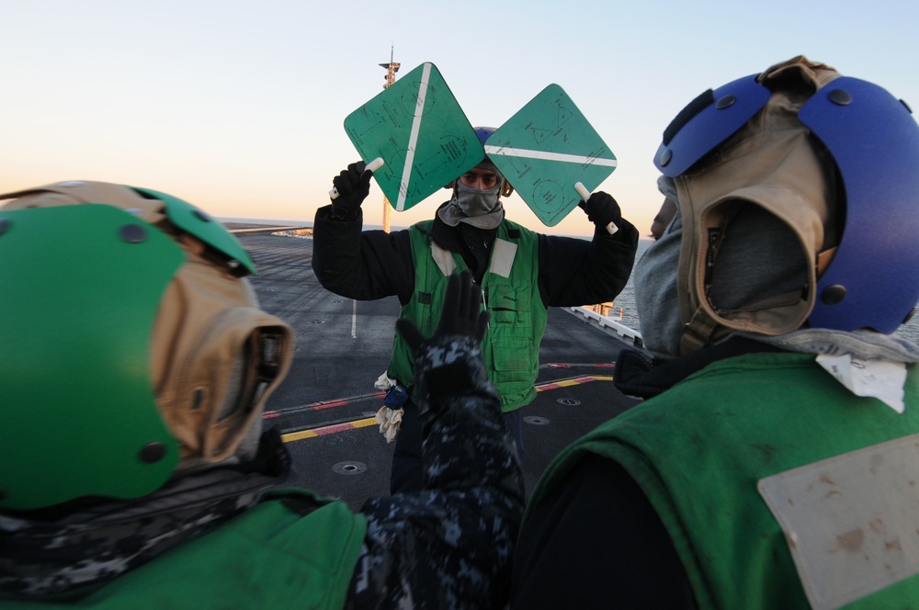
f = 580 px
the black jacket @ (395, 264) overall length: 85 cm.
line length the white patch on vest @ (868, 378) to the green signal paddle with diagram @ (414, 137): 115 cm.
width of the green safety vest @ (503, 307): 46 cm.
breadth of the gray balaclava @ (475, 203): 20 cm.
the green signal paddle with diagram @ (414, 137) depth value: 150 cm.
which farther the black glove @ (452, 314) vs the green safety vest @ (503, 307): The green safety vest.
